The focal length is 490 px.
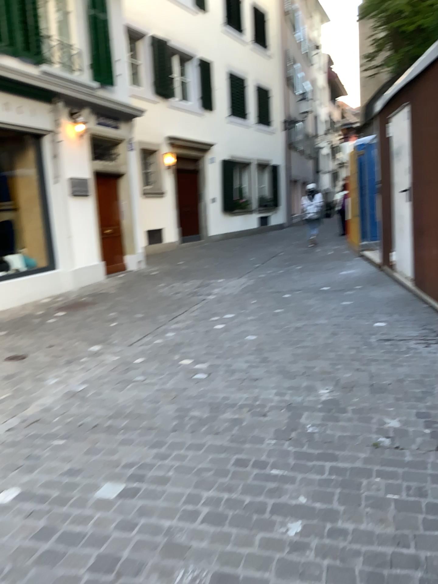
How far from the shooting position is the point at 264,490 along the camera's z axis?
2.12 metres

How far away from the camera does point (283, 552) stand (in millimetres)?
1734

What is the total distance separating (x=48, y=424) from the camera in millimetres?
3008

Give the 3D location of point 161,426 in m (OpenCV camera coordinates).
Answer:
(-0.33, 0.82, 2.85)

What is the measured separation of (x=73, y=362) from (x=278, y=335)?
1.85 metres

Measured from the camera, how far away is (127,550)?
5.97 feet

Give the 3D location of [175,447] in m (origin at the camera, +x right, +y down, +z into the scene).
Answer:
(-0.22, 0.86, 2.59)

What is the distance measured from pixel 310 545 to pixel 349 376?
1731 millimetres

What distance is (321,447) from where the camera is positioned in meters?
2.44

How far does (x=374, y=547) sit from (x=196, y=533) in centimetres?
65

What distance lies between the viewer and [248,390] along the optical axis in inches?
130

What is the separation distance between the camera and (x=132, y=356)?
4.29m

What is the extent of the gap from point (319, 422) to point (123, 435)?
3.63ft

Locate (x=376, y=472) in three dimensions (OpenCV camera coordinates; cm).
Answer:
(71, 83, 218)

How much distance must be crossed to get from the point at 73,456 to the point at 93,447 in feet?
0.40

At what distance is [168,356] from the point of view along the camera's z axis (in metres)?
4.22

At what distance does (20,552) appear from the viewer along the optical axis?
1.86 meters

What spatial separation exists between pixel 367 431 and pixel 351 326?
2115mm
